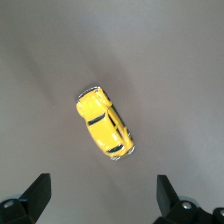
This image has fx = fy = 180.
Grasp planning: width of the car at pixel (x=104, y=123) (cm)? 4.9 cm
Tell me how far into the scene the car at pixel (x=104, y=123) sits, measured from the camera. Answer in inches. 9.4 in
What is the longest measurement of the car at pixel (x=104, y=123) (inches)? 4.3 in
